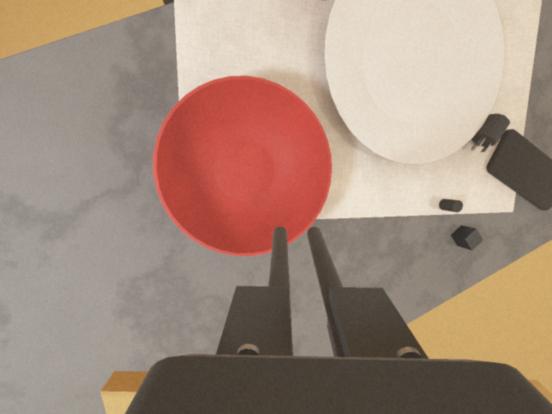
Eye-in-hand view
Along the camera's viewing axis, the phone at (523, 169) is 37.0 cm out.
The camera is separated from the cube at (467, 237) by 34.8 cm.
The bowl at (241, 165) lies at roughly 28.9 cm from the camera.
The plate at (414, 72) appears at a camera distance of 31.8 cm.
